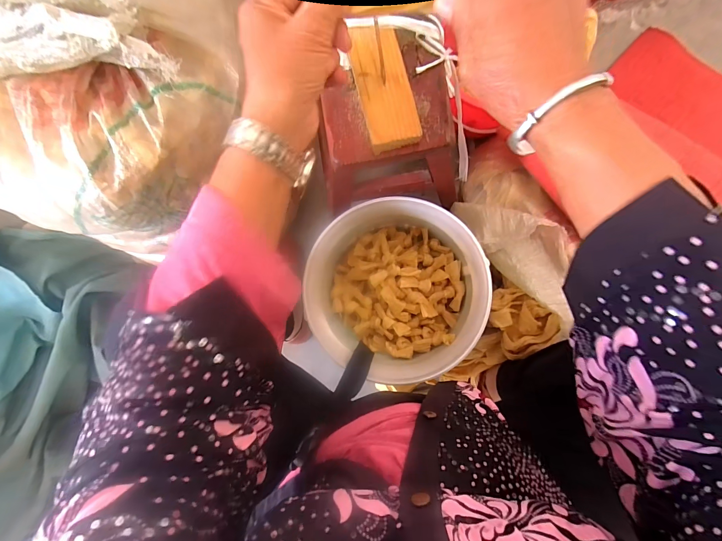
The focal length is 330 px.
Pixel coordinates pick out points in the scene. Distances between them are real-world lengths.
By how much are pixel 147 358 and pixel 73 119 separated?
26.8 centimetres

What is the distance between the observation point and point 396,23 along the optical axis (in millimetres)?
302

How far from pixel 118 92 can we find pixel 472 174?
0.51 meters

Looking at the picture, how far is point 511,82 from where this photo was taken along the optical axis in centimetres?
20.8

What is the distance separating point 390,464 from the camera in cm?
27.4

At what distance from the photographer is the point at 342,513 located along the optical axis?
21.3 cm

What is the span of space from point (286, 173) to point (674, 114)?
0.84m

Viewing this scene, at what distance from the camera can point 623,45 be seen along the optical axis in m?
0.69

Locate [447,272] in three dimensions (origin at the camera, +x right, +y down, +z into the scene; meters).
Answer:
(0.147, 0.002, 0.560)

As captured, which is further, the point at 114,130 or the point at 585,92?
the point at 114,130

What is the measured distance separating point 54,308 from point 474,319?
82.3 cm

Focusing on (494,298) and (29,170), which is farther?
(494,298)

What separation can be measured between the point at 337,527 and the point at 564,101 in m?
0.29

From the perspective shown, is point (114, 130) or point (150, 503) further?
point (114, 130)

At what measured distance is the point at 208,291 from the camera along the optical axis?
210 mm

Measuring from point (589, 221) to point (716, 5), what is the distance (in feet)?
2.97

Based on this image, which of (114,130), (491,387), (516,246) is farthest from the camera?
(491,387)

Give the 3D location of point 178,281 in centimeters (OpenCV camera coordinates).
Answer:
(-11.4, 0.7, 20.7)

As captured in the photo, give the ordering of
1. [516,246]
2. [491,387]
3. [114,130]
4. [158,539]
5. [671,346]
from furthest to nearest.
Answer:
[491,387], [516,246], [114,130], [671,346], [158,539]

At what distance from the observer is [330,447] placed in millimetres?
315

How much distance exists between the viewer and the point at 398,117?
29.1 centimetres

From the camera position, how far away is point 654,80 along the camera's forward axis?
2.185 feet

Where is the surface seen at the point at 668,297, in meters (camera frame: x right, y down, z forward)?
(0.172, 0.015, 0.186)
